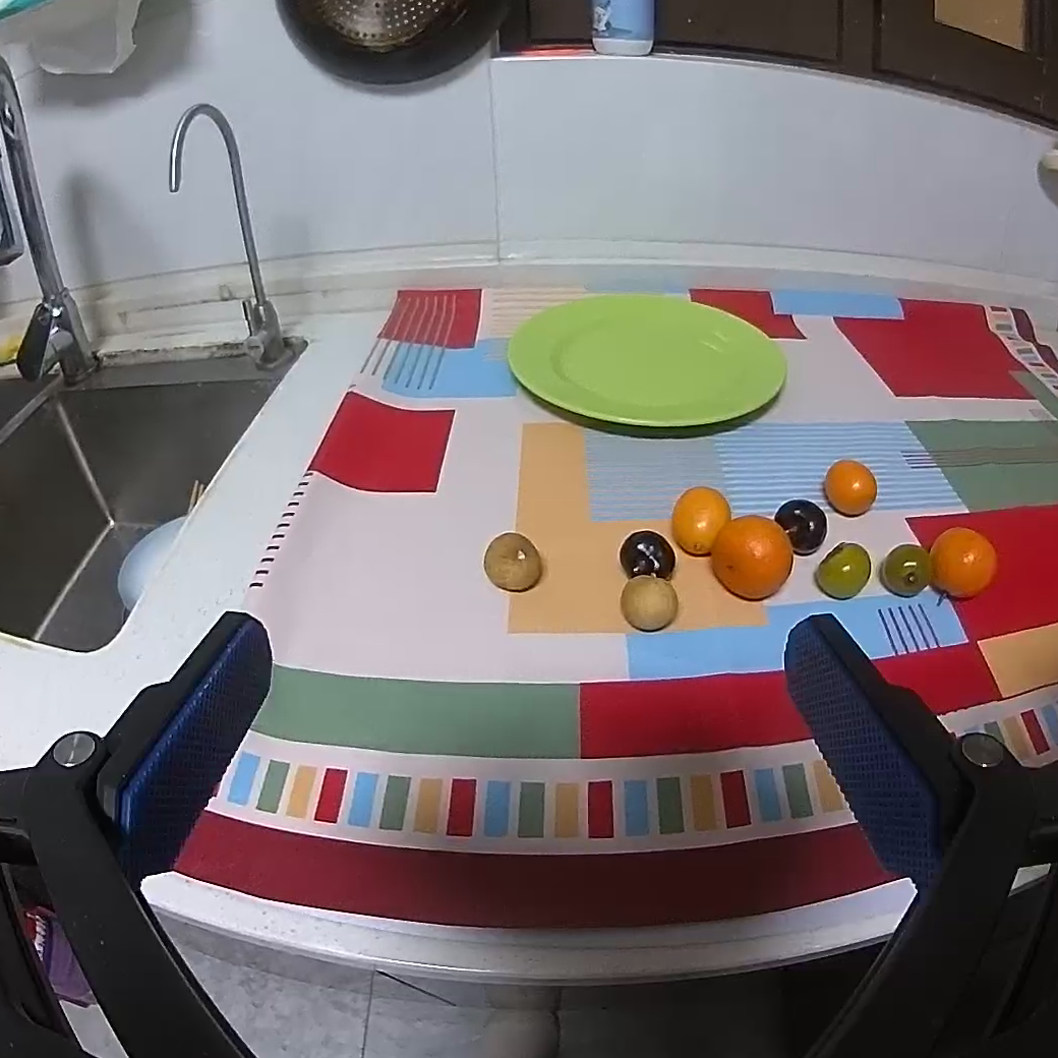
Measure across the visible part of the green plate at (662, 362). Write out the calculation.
Real span ~ 21.7 cm
Edges: (507, 351), (785, 369)
Apparent span = sqrt((785 - 507)**2 + (369 - 351)**2) = 279 px
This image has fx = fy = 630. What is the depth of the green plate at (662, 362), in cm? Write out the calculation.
Depth = focal length * real span / apparent span = 630 * 21.7 / 279 = 49.0 cm
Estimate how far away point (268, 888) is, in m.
0.17
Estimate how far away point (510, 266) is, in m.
0.60
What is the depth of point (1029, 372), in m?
0.49
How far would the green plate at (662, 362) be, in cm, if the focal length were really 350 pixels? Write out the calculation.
Depth = focal length * real span / apparent span = 350 * 21.7 / 279 = 27.2 cm
